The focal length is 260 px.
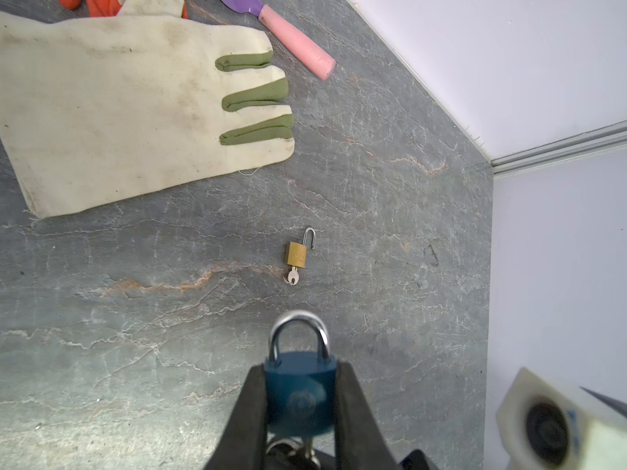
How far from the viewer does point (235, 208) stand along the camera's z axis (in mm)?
270

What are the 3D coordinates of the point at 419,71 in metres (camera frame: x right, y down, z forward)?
(0.200, -0.292, 0.518)

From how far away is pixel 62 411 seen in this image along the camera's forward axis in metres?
0.178

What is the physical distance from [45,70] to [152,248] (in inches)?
5.45

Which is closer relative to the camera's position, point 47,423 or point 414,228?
point 47,423

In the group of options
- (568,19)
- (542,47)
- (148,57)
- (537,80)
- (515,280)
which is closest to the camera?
(148,57)

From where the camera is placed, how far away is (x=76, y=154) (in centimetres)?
18.9

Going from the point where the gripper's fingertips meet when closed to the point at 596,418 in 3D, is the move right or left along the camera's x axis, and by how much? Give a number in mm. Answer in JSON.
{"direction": "right", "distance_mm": 93}

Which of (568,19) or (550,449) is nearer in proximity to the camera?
(550,449)

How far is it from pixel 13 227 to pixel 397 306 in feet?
1.405

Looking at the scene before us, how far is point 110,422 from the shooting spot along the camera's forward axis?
0.193 metres

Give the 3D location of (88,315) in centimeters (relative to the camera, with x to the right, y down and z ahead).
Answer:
(-17.2, 5.8, 19.0)

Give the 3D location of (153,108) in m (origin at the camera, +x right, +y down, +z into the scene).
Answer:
(-0.142, -0.105, 0.224)

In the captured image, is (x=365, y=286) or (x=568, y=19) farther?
(x=568, y=19)

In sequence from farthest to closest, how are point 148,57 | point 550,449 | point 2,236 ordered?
point 148,57 > point 2,236 > point 550,449

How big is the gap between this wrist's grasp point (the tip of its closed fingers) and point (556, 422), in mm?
93

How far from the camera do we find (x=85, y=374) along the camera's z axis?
187mm

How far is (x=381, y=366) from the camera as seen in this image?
37.8cm

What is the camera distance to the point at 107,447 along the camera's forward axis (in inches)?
7.52

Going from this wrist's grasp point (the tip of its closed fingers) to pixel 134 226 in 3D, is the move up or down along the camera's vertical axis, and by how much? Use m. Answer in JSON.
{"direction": "up", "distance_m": 0.056}

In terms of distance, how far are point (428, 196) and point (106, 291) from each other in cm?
49.0

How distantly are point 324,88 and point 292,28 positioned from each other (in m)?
0.079

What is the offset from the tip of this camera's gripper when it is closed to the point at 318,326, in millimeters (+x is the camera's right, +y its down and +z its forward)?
(9, -19, 1)

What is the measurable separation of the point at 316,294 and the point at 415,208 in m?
0.248

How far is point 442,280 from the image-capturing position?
1.630 feet

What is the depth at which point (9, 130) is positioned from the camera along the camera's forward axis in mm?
166

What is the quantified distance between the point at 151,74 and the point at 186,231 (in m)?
0.132
